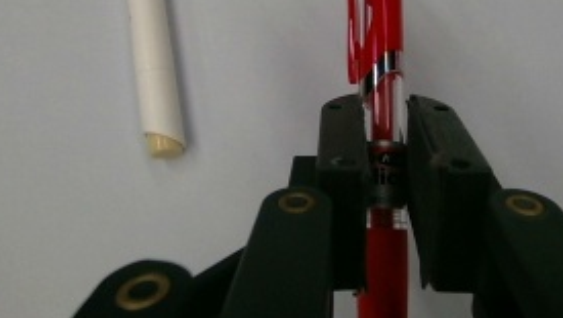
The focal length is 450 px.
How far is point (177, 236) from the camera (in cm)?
14.0
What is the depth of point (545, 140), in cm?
15.1
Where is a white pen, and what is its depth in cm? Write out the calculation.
Pixel: (150, 35)
Edge pixels: (129, 7), (165, 1)
Span in pixels = √((165 − 129)² + (7 − 1)²) = 36 px
Real span ≈ 1.3 cm
Depth = focal length × real span ÷ span in pixels = 450 × 1.3 ÷ 36 = 16.2 cm
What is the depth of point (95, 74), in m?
0.161
